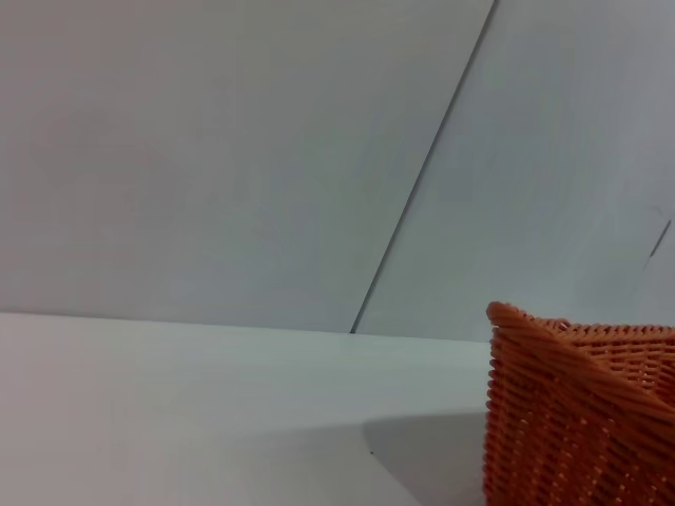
- Point (x=245, y=480) vs point (x=485, y=185): is the first one nearer the camera? Return a boolean.
- true
- Judging from the image, how far is point (x=22, y=412) from point (x=245, y=480)?
- They're about 3.6 inches apart.
- How far into the scene is point (x=398, y=314), counting from the camera?
- Approximately 19.4 inches.
- How distant is point (x=93, y=395) from point (x=398, y=314)?
- Estimated: 10.3 inches.
- Kindly provide the distance between point (x=87, y=182) and point (x=485, y=185).
- Estimated: 11.2 inches.
- i need the depth for point (x=87, y=182)
- 12.6 inches or so.
- Find the distance between point (x=22, y=412) and the camera.
- 10.0 inches, roughly.
